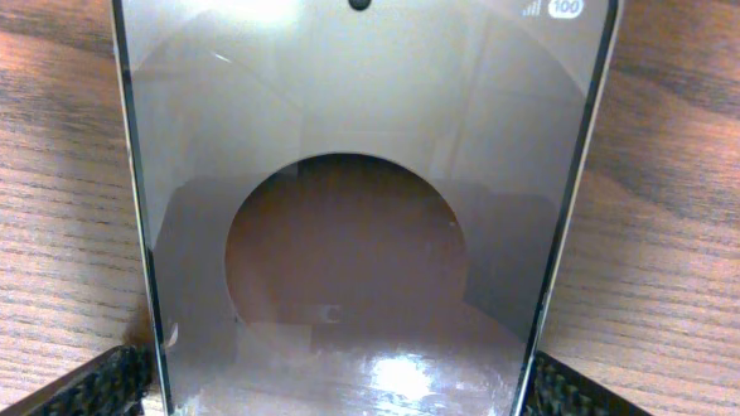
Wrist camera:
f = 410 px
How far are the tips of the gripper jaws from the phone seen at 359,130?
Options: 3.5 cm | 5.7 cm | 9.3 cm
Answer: 5.7 cm
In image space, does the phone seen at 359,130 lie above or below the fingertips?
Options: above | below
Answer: above
